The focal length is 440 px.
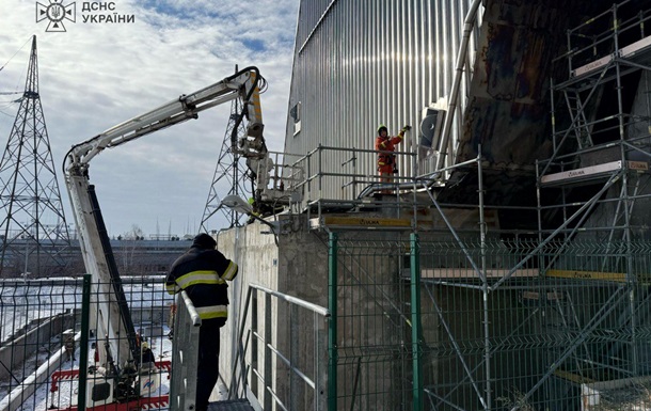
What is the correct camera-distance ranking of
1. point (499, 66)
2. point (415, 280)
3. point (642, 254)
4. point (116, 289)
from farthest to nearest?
point (116, 289), point (499, 66), point (642, 254), point (415, 280)

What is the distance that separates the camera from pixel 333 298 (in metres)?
5.25

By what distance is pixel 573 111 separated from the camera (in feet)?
27.8

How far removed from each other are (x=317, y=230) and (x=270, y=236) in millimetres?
915

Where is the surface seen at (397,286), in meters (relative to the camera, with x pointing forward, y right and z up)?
(7.61, 1.26, -1.42)

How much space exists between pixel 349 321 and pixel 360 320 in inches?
26.3

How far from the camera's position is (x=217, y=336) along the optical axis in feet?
18.8

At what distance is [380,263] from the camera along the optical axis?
7570mm

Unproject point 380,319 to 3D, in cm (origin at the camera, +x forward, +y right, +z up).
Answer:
(747, 94, -196)

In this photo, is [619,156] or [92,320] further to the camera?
[92,320]

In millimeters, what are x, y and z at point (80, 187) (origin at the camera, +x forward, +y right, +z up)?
(9977, -5616, 416)

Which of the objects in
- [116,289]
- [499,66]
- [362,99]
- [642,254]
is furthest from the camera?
[362,99]

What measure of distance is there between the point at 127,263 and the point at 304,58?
3002 centimetres

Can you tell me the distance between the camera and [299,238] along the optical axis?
7.20 meters

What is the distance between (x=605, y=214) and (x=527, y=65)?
3118 millimetres

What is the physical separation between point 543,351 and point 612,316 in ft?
4.00

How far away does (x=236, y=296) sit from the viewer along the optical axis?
10414 mm

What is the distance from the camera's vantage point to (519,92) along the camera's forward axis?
26.4 feet

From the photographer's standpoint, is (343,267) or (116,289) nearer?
(343,267)

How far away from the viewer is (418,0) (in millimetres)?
9242

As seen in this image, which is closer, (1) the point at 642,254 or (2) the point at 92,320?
(1) the point at 642,254

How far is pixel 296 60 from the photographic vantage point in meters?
19.2

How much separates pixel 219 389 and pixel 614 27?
11654mm
